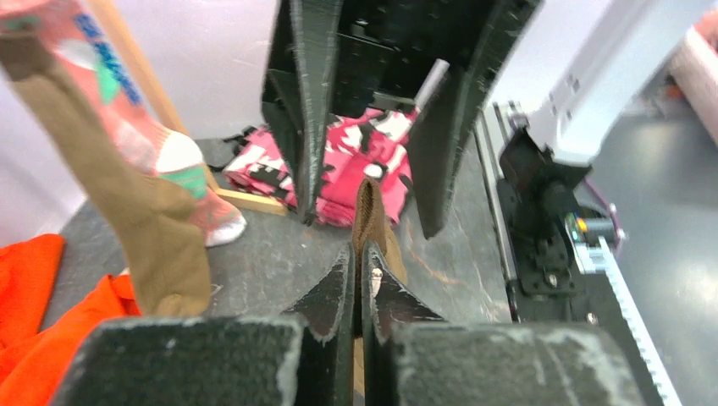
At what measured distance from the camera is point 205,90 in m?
0.71

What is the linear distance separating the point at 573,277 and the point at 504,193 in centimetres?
15.3

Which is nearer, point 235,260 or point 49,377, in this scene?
point 49,377

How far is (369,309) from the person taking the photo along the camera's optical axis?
0.08 meters

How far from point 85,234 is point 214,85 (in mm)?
346

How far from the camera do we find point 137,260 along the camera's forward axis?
353mm

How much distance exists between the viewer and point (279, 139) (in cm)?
18.6

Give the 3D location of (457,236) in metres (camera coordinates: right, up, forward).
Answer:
(0.127, -0.044, 0.499)

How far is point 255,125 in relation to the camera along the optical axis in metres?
0.77

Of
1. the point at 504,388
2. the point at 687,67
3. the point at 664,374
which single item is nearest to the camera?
the point at 504,388

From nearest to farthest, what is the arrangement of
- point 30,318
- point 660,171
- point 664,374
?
point 664,374
point 30,318
point 660,171

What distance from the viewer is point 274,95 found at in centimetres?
19.0

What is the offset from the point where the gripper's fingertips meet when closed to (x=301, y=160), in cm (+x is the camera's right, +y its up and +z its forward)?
(-2.7, 3.9, 1.9)

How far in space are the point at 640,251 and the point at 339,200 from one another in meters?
0.39

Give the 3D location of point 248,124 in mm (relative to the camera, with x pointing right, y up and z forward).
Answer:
(-244, 167, 767)

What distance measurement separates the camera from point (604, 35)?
0.30 meters

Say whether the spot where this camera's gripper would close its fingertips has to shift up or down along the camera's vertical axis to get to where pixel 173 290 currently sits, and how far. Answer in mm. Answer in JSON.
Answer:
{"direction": "down", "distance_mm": 77}

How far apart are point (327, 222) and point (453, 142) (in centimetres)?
37.8

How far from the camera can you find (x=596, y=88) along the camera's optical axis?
31.3 cm

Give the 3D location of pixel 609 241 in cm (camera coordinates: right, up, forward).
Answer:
(31.1, -4.7, 46.2)

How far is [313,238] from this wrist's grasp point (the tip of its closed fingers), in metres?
0.39

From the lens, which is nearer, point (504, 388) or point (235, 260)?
point (504, 388)

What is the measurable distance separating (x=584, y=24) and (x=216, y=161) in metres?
0.68

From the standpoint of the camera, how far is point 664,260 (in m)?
0.43

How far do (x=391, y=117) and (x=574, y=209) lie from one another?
13.72 inches

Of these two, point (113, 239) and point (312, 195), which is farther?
point (113, 239)

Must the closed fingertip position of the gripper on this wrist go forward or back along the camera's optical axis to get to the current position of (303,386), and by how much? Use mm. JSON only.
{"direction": "back", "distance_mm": 112}
